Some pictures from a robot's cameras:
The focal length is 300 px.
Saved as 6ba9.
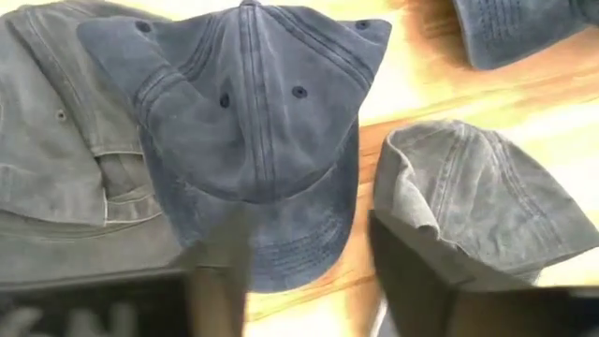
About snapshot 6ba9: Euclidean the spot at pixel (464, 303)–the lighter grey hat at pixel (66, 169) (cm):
24.4
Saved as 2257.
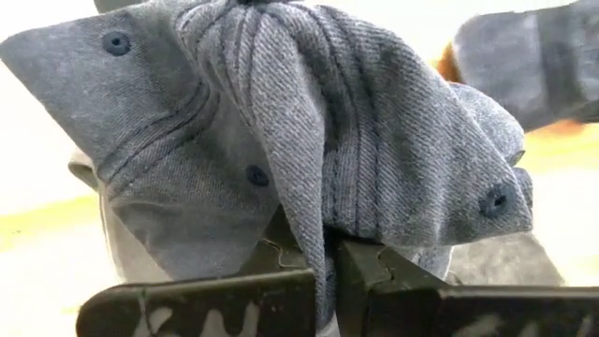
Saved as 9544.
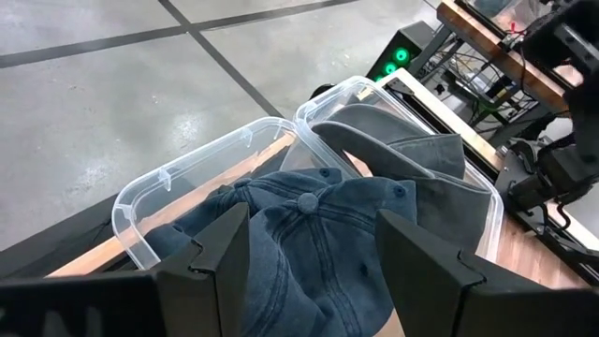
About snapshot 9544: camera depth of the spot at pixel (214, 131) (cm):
152.1
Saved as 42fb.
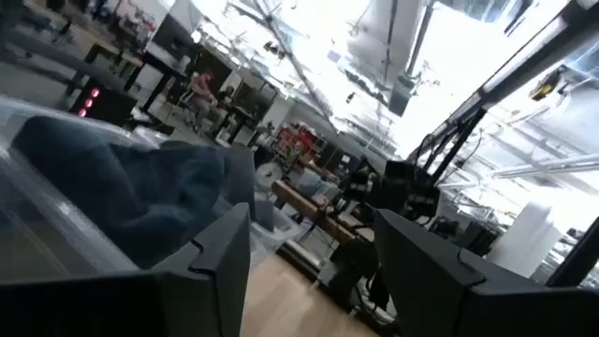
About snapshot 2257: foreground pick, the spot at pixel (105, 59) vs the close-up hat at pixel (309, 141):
close-up hat at pixel (309, 141)
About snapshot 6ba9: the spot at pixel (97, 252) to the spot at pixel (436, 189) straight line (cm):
28.2
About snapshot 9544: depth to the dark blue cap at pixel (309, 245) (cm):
23.7
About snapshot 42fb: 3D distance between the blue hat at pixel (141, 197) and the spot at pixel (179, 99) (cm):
465.2
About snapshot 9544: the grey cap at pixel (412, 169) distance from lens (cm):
25.8
